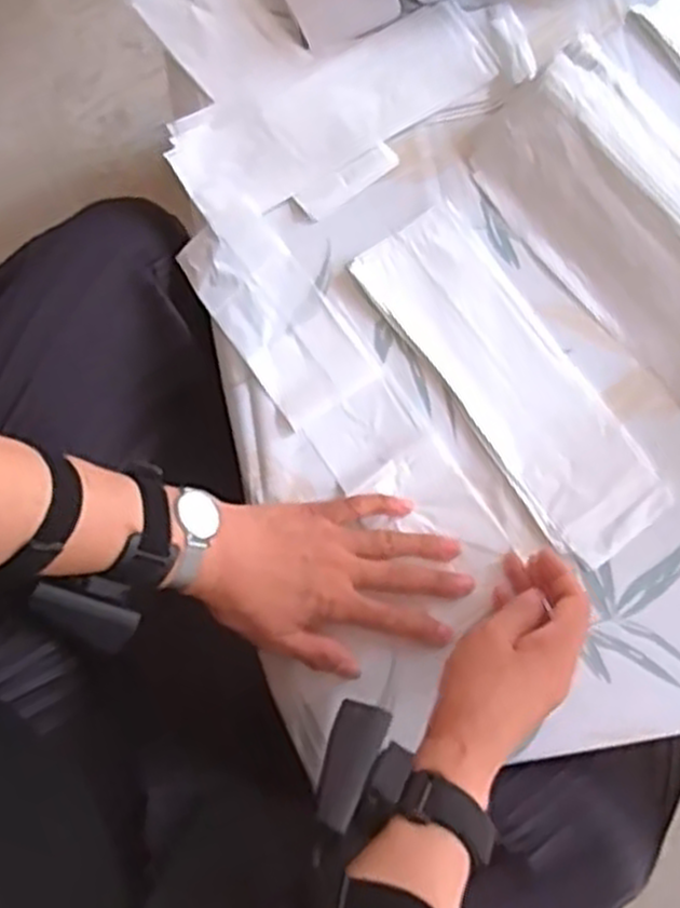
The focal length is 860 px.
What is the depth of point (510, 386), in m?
0.621
